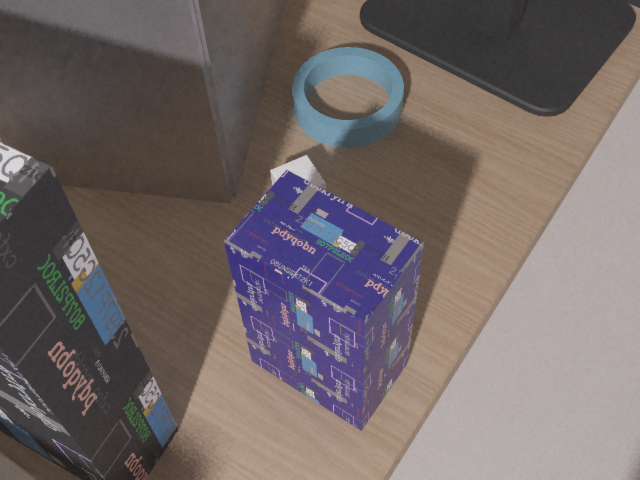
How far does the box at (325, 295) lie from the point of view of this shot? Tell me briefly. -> From the lens, the box at (325, 295) is about 0.446 m away.
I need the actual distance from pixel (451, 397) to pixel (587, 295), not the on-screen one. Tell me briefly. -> The 3D distance between pixel (451, 397) and pixel (587, 295) comes to 0.326 m.
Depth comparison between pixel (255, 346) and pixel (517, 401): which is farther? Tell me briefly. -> Out of pixel (255, 346) and pixel (517, 401), the one further from the camera is pixel (517, 401).
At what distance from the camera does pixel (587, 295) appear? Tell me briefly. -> The distance from the camera to pixel (587, 295) is 1.510 m.
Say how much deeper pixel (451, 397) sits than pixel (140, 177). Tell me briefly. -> Pixel (451, 397) sits deeper in the scene than pixel (140, 177), by 0.741 m.
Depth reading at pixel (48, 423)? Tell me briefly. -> The camera is separated from pixel (48, 423) by 0.442 m.
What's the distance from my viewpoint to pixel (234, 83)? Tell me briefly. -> Relative to the camera, pixel (234, 83) sits at a depth of 0.633 m.
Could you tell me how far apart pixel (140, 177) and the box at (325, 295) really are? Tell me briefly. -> A straight line from pixel (140, 177) to the box at (325, 295) would be 0.279 m long.
